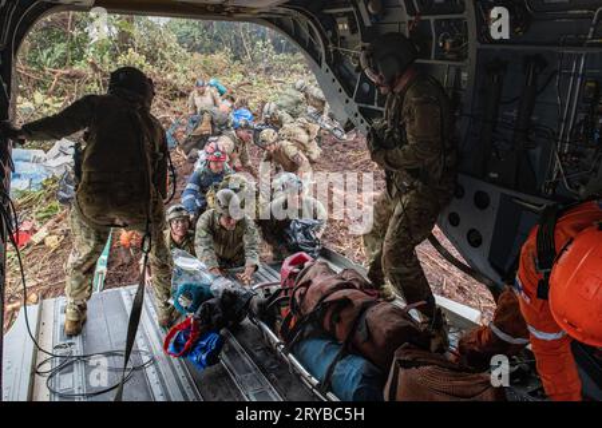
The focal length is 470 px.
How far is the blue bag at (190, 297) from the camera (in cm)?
338.5
